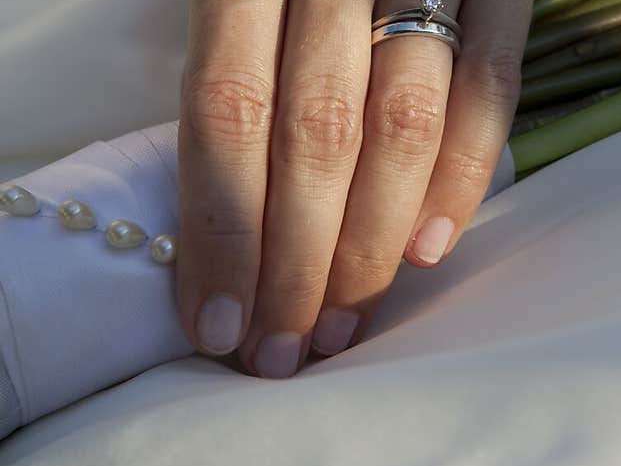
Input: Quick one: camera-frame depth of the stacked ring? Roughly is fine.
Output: Estimated at 41cm.
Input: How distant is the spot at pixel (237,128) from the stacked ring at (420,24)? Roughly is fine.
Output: My estimate is 5cm.
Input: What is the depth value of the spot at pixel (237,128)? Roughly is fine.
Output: Looks like 39cm.
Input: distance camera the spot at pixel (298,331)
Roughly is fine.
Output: The depth is 39cm.
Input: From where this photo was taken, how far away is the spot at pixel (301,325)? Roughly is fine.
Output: Roughly 39cm from the viewpoint.
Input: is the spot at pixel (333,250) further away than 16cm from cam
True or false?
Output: true
